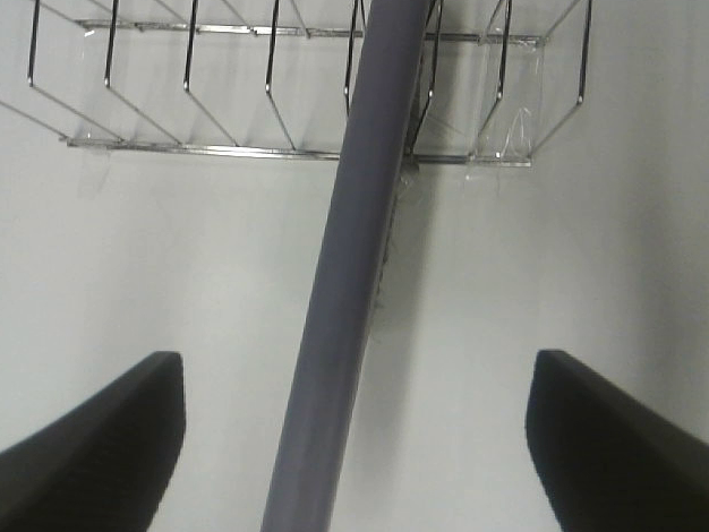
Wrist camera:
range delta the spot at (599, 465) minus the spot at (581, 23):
-26.8 centimeters
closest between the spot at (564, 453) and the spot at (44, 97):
The spot at (564, 453)
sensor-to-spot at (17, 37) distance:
37.4 centimeters
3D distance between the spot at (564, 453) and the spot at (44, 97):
39.0 centimeters
